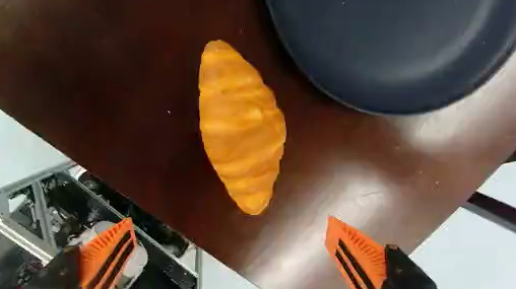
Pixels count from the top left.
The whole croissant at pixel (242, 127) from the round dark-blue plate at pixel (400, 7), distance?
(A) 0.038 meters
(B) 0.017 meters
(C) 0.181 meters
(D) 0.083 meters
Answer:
C
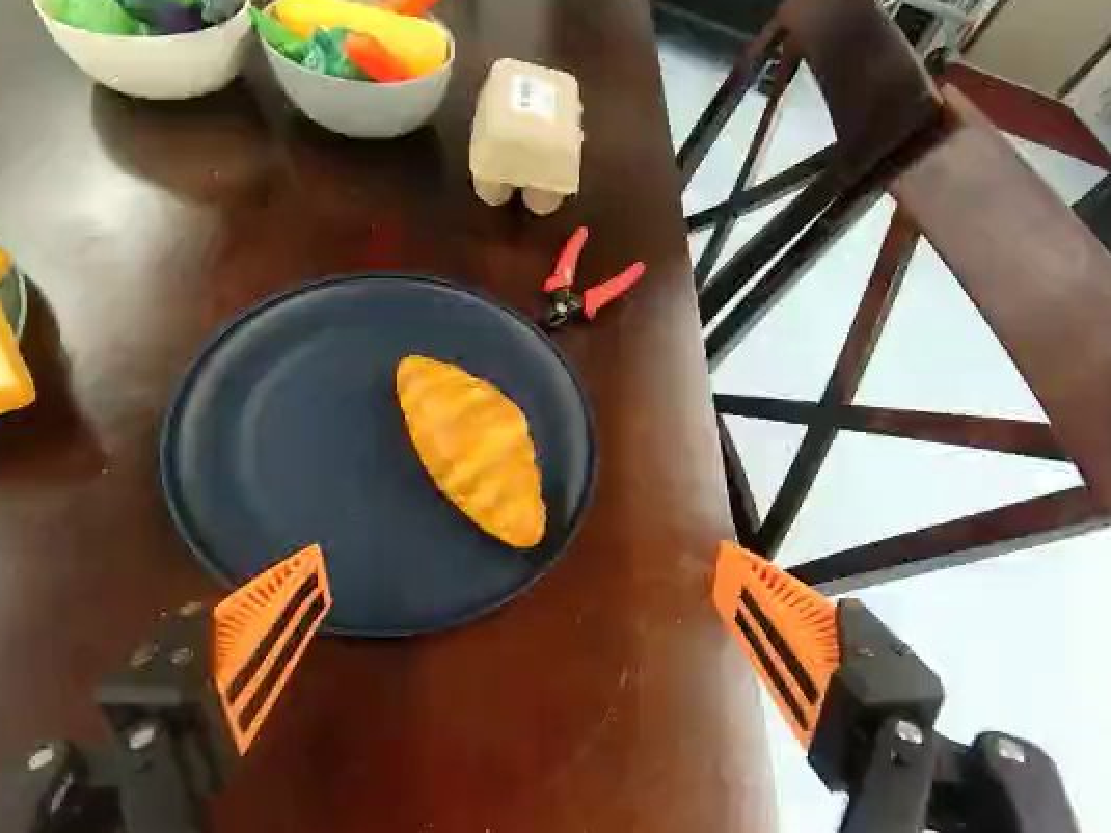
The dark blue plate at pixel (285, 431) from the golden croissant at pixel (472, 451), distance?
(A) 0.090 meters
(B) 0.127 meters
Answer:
B
